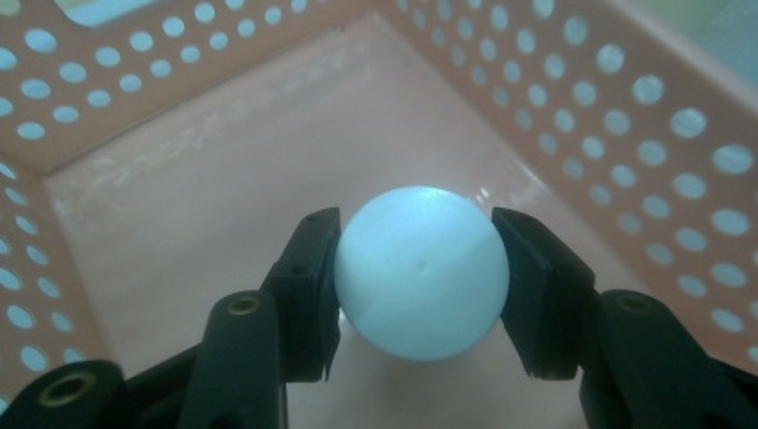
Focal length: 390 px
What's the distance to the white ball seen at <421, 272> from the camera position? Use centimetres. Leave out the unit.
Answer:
7.5
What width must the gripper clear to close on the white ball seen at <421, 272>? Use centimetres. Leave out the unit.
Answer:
3.4
